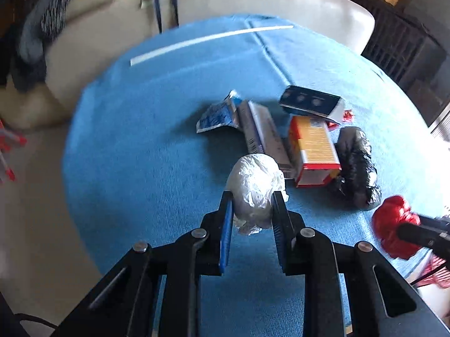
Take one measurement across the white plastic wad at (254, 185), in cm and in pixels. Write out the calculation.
True span ≈ 5.2 cm
Edges: (246, 155), (267, 228)
Span in pixels = sqrt((267 - 246)^2 + (228 - 155)^2) = 76 px
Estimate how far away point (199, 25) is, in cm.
51.5
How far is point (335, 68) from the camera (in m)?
0.447
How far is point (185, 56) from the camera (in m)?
0.387
